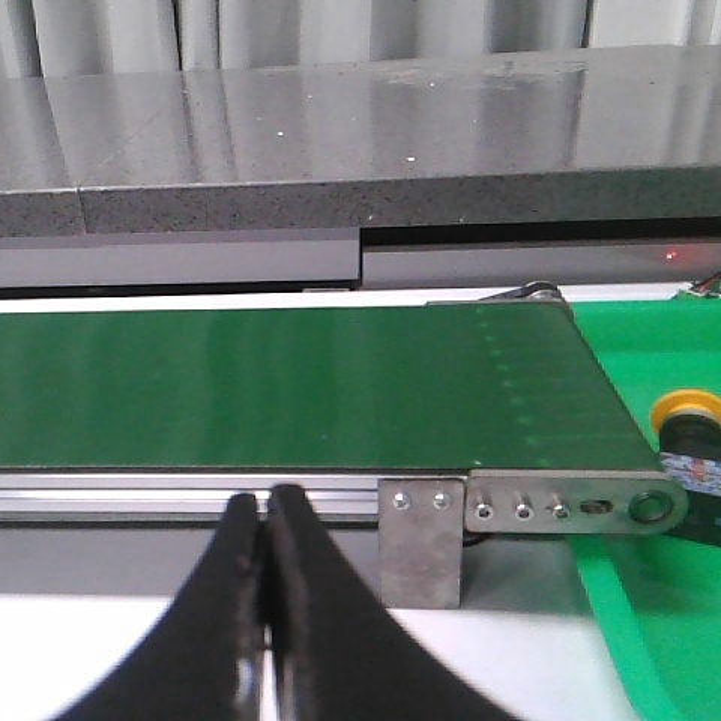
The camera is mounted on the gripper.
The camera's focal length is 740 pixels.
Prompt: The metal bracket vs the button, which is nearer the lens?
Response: metal bracket

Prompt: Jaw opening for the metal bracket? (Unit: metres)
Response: 0.034

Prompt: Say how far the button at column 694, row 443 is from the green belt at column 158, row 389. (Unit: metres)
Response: 0.257

